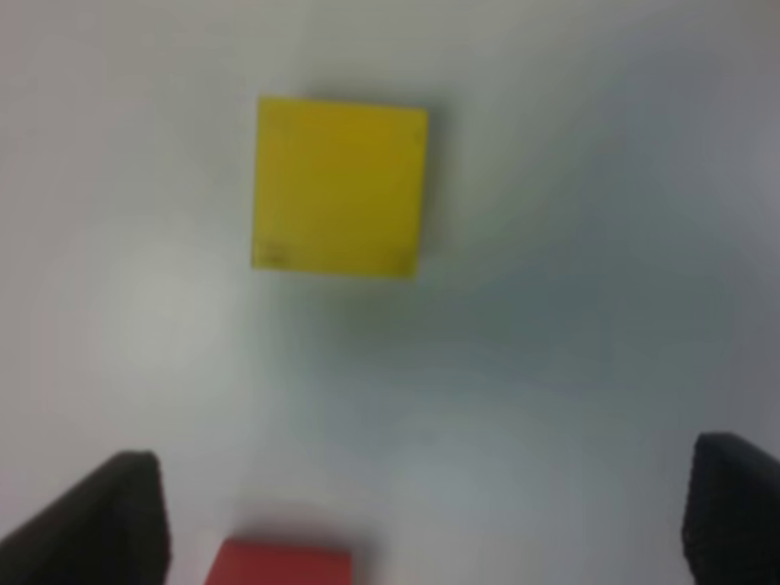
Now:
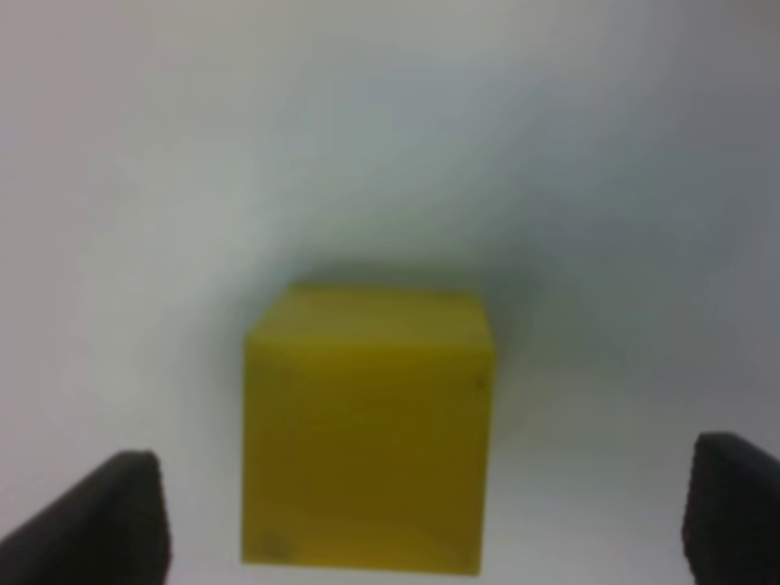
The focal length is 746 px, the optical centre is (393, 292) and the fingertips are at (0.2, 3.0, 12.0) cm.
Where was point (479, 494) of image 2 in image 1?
[414, 215]
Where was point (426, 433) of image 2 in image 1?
[380, 170]
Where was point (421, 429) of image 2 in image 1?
[377, 168]
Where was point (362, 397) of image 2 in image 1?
[338, 143]
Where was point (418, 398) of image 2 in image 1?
[375, 146]
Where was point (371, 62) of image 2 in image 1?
out of view
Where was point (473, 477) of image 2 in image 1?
[410, 202]
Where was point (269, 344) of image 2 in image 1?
[276, 101]
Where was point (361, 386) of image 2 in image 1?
[338, 135]
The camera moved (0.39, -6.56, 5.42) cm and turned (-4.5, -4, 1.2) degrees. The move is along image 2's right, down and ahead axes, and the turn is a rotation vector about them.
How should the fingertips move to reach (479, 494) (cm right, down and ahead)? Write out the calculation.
Same point in image 1: (414, 215)
Lens distortion: small
Corrected for the turn = (414, 215) rotated by (4.5, 4, -1.2) degrees = (465, 154)
Disparity in y = 154 - 494 = -340 px
Pixels from centre = 154 - 292 = -138 px
Depth = (focal length · move down - pixels from centre · move ahead) / disparity = (746 · (-6.56) - (-138) · 5.42) / (-340) = (-4893.76 - (-747.96)) / (-340) = -4145.8 / (-340) = 12.2 cm
Right of the camera = (x - centre x) · depth / focal length = (479 - 393) · 12.2 / 746 = 1.4 cm
Down from the camera = (y - centre y) · depth / focal length = (494 - 292) · 12.2 / 746 = 3.3 cm
Offset = (right, down, depth) - fingertips = (1.4, 3.3, 12.2) - (0.2, 3.0, 12.0) = (1.2, 0.3, 0.2) cm
Is that point where the fingertips would close? yes
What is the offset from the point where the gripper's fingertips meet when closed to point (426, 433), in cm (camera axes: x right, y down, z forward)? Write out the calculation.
Same point in image 1: (380, 170)
Lens distortion: small
Corrected for the turn = (380, 170) rotated by (4.5, 4, -1.2) degrees = (429, 108)
Disparity in y = 108 - 433 = -325 px
Pixels from centre = 108 - 292 = -184 px
Depth = (focal length · move down - pixels from centre · move ahead) / disparity = (746 · (-6.56) - (-184) · 5.42) / (-325) = (-4893.76 - (-997.28)) / (-325) = -3896.48 / (-325) = 12.0 cm
Right of the camera = (x - centre x) · depth / focal length = (426 - 393) · 12.0 / 746 = 0.5 cm
Down from the camera = (y - centre y) · depth / focal length = (433 - 292) · 12.0 / 746 = 2.3 cm
Offset = (right, down, depth) - fingertips = (0.5, 2.3, 12.0) - (0.2, 3.0, 12.0) = (0.3, -0.7, 0.0) cm
Is that point where the fingertips would close? yes
